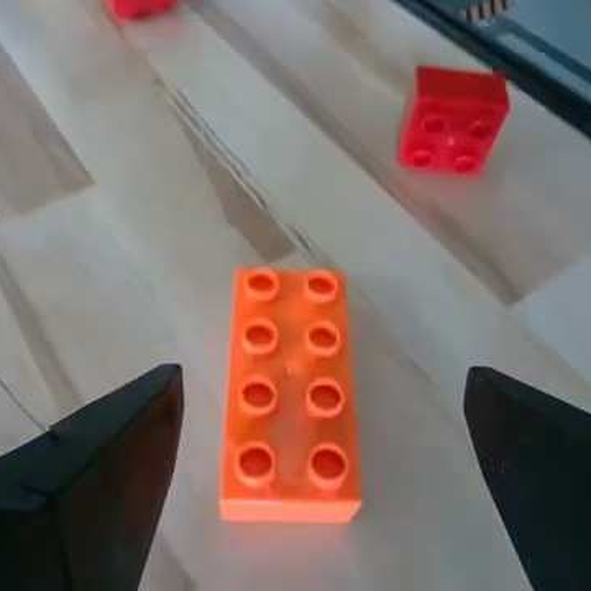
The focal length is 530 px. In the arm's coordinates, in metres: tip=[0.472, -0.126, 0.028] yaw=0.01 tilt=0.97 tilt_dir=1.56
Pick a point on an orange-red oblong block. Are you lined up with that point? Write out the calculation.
Orange-red oblong block: at (289, 394)
Going straight down, the gripper lands at: (328, 423)
Error right in the image: about -0.009 m
Error up in the image: about 0.007 m
Image right, in the arm's axes = (cos(yaw), sin(yaw)) = (cos(0.01), sin(0.01)) = (1.000, 0.010)
Image up, in the arm's axes = (-sin(yaw), cos(yaw)) = (-0.010, 1.000)
Move = error right * image right + error up * image up = -0.009 * (1.000, 0.010) + 0.007 * (-0.010, 1.000) = (-0.009, 0.007) m
Goal = tip + move = (0.472, -0.126) + (-0.009, 0.007) = (0.463, -0.119) m
Length of the move = sqrt((-0.009)^2 + 0.007^2) = 0.011 m
Lined up (within 0.02 m)? 0.011 < 0.02, so yes
